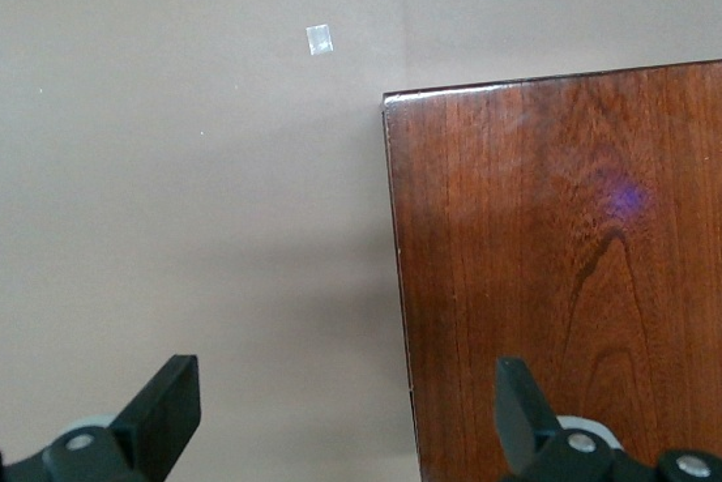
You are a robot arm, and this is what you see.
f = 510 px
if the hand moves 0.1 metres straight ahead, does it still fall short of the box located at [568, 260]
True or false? true
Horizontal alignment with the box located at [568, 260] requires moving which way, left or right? To reach the box located at [568, 260], the hand has to go right.
